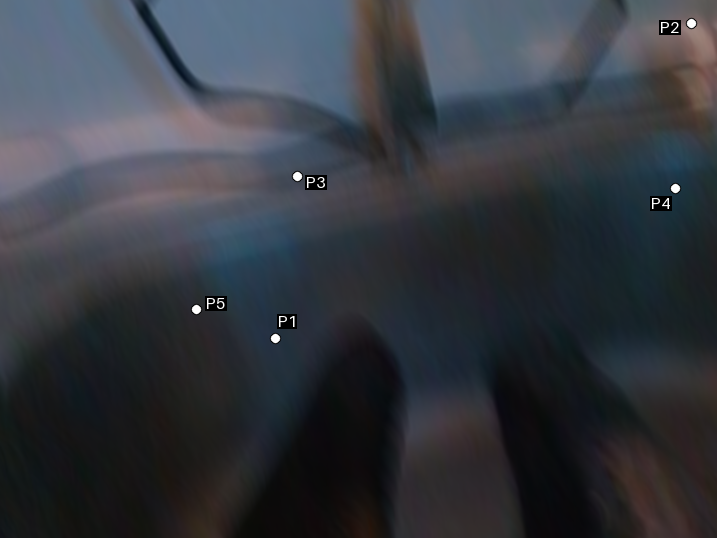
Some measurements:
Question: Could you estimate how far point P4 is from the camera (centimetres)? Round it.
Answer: 41 cm

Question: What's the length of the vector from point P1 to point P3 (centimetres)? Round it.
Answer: 11 cm

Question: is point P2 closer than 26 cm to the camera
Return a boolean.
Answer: False

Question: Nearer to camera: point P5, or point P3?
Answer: Point P5

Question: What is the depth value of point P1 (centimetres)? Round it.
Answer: 37 cm

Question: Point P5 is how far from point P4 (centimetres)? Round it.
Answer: 30 cm

